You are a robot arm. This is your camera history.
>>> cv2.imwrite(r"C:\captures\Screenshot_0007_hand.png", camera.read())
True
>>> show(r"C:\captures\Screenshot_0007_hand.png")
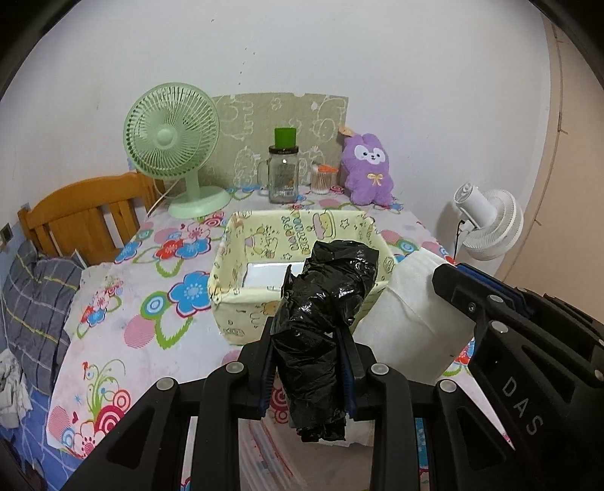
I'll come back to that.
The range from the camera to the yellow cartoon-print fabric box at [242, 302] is 198 mm.
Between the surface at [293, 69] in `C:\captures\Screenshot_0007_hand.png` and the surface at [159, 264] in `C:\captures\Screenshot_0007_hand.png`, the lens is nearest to the surface at [159, 264] in `C:\captures\Screenshot_0007_hand.png`.
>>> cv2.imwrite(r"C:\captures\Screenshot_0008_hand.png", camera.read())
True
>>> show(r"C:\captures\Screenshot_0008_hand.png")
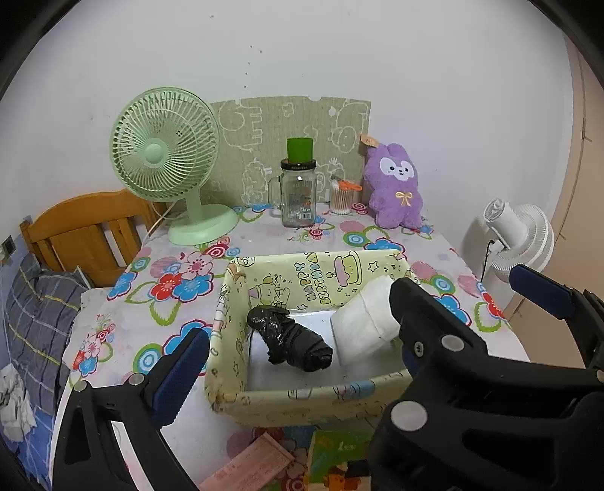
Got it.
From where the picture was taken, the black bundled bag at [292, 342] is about 230 mm away.
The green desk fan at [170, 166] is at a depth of 311 mm.
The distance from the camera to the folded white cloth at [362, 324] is 232 mm.
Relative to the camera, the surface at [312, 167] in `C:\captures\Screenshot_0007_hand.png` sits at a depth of 605 mm.
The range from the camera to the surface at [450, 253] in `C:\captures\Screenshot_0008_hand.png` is 427 mm.
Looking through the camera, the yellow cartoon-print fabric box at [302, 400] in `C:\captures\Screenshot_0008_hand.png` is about 128 mm away.
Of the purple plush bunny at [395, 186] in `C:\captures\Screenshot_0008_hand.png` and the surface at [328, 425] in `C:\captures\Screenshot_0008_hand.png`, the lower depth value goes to the surface at [328, 425] in `C:\captures\Screenshot_0008_hand.png`.
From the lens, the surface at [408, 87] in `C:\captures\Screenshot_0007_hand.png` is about 503 mm away.
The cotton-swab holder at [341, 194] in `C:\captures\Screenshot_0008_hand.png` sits 518 mm from the camera.
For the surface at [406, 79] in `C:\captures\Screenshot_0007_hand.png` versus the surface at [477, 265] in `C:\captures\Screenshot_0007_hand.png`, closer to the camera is the surface at [406, 79] in `C:\captures\Screenshot_0007_hand.png`.
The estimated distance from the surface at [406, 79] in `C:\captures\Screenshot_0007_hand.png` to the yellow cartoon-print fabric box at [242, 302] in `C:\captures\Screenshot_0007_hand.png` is 751 mm.
